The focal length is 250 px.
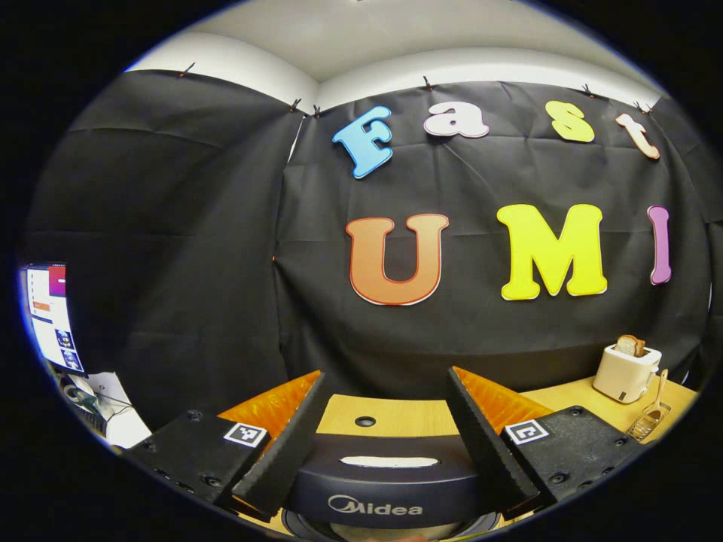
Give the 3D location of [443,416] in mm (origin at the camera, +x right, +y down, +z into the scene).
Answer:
(194, 421, 475)

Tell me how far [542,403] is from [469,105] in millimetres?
1070

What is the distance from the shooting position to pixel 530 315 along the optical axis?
0.48 meters

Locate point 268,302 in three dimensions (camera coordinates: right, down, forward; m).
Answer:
(-0.307, 0.117, 0.739)

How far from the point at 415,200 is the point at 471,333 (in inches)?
17.24

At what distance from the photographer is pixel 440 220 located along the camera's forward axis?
0.60m

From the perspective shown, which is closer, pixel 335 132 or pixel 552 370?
pixel 552 370

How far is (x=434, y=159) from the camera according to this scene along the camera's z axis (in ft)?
2.05

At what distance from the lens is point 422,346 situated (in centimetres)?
57.4

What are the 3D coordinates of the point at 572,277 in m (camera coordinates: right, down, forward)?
(0.525, 0.017, 0.427)

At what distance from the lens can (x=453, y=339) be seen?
549 mm

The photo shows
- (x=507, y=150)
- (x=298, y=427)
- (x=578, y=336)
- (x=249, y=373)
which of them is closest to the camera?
(x=298, y=427)

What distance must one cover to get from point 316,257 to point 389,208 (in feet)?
0.89

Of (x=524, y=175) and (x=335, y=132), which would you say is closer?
(x=524, y=175)

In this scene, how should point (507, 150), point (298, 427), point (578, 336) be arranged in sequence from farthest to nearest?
point (507, 150) > point (578, 336) > point (298, 427)

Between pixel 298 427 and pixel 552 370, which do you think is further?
pixel 552 370

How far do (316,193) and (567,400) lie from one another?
41.85 inches

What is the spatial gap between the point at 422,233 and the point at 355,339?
380 mm

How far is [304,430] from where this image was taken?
0.287 feet

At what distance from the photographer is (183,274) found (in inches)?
21.92

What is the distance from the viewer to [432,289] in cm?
58.5

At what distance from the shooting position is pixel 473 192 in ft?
1.85

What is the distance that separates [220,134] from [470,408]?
3.144ft
